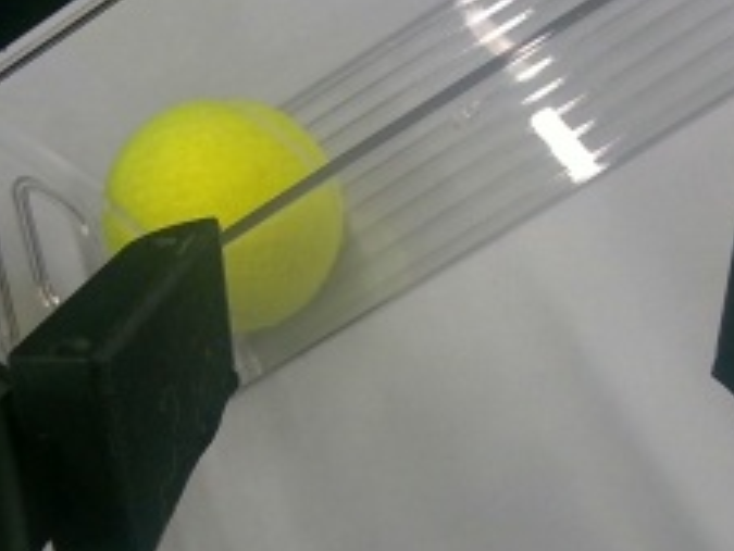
> I want to know how far the surface at 324,86 is from the camera. In m, please. No need to be exact. Format: JSON
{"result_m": 0.27}
> Depth estimate for the surface at 428,337, please. In m, please. No need to be exact. Format: JSON
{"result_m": 0.22}
> For this image, determine the depth of the surface at 689,47. In m, please. No need to be exact. Format: JSON
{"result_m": 0.22}
> How far from the camera would you say the surface at 637,340 is in m? No need to be exact. Format: JSON
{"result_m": 0.19}
